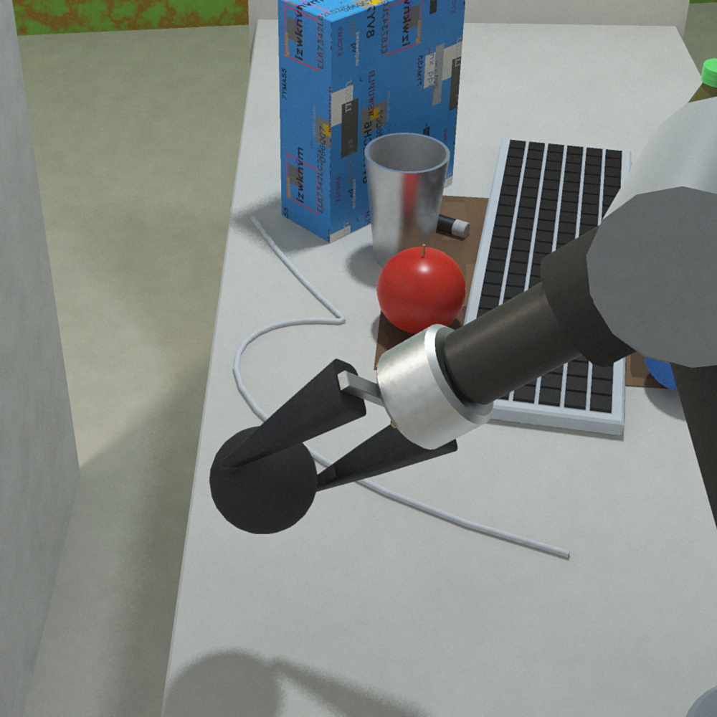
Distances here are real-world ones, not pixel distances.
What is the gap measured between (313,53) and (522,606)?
50.1 centimetres

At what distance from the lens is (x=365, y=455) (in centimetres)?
75.5

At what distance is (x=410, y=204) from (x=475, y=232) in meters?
0.12

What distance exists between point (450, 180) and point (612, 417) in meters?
0.38

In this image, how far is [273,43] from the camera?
1.52 m

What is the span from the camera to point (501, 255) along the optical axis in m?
1.13

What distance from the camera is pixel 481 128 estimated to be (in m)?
1.36

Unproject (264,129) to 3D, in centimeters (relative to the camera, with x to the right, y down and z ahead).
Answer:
(-9.7, -23.7, 135.0)

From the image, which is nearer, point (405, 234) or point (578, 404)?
point (578, 404)

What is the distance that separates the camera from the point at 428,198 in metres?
1.09

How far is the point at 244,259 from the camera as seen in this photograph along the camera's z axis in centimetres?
115.1

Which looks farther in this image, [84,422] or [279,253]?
[84,422]

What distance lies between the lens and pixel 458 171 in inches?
50.65

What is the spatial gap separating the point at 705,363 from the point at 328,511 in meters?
0.41

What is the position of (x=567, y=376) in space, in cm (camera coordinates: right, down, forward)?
(15.9, 1.4, 99.6)

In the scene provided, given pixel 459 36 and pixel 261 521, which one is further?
pixel 459 36

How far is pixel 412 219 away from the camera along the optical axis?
1099mm
